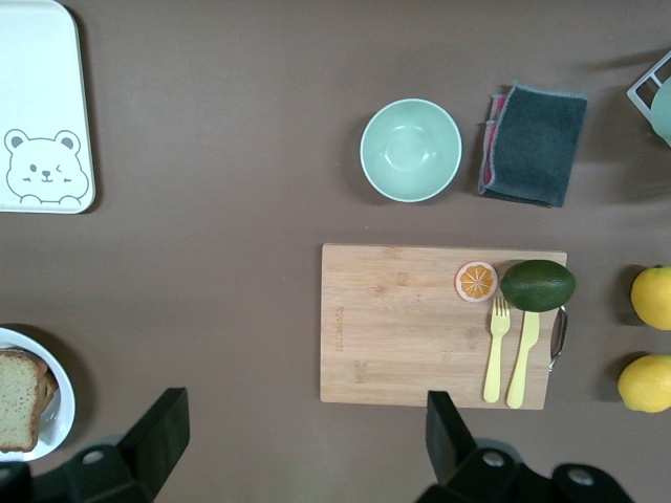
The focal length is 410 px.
(1) Locate the yellow knife and estimate the distance from the camera (cm).
Solution: 523,359, 56.9 cm
(2) Locate the green avocado and estimate the distance from the camera (cm).
Solution: 538,284, 49.0 cm
(3) Camera-to-surface at 596,478 range? In cm, please. Number only.
Solution: 9.4
(4) What distance is there between the surface at 278,370 and the surface at 323,307? In cm, please. Number only.
Solution: 12.7
(5) At which pixel can you see the yellow fork, and how far away, in cm?
Solution: 496,347, 56.7 cm
(6) What's the spatial distance between the orange slice seen at 476,280 and the surface at 113,230? In cm, please. Number only.
Solution: 51.1
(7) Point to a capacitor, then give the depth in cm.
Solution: capacitor not visible
